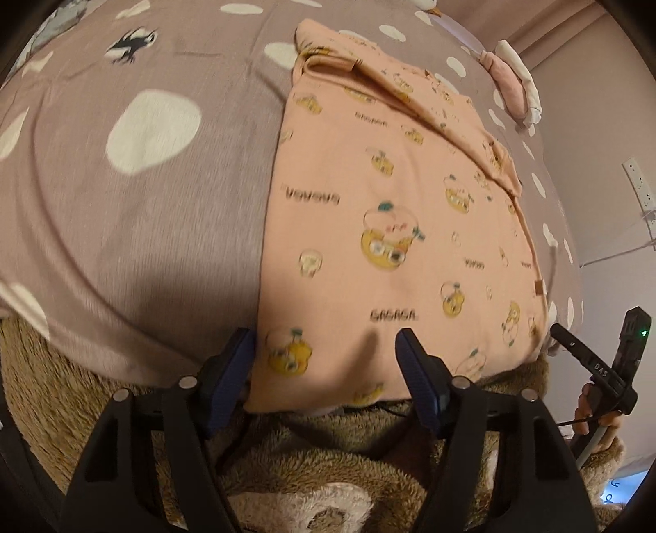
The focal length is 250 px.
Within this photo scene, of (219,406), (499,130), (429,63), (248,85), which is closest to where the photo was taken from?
(219,406)

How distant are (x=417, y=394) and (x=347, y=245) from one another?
0.088 metres

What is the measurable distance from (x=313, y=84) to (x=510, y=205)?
0.298 metres

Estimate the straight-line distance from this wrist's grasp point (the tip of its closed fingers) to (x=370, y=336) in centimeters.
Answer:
2.6

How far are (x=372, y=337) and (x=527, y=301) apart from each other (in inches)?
9.27

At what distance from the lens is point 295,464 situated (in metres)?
0.130

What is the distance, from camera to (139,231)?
0.097m

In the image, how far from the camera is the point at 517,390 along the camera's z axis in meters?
0.260

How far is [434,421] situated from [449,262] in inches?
5.34

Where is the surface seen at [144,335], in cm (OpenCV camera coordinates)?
(-8.7, 3.2, 9.2)

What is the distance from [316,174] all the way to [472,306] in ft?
0.509

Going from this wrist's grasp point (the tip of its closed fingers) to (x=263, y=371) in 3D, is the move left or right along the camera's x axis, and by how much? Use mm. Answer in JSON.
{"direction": "left", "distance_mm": 32}

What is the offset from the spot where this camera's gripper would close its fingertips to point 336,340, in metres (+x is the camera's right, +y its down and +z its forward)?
(0.004, 0.004, 0.000)

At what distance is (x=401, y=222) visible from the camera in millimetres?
164

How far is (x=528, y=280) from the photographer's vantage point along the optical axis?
0.247 metres

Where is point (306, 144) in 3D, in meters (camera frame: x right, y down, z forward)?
(-0.014, -0.078, 0.144)

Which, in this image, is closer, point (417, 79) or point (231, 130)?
point (231, 130)

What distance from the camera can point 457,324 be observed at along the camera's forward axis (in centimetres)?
16.9

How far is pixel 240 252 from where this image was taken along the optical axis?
0.387ft

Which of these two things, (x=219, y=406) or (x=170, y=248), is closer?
(x=219, y=406)

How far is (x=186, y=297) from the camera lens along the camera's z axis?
0.103 m

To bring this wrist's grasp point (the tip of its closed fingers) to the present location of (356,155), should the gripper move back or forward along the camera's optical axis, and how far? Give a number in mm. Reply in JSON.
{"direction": "forward", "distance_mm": 33}

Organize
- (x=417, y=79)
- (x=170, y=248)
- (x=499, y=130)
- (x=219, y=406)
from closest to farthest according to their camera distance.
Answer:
(x=219, y=406) → (x=170, y=248) → (x=417, y=79) → (x=499, y=130)

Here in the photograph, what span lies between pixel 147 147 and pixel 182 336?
0.360 ft

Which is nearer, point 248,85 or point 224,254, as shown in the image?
point 224,254

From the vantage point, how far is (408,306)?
152mm

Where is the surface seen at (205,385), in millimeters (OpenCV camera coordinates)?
(-41, 38, 69)
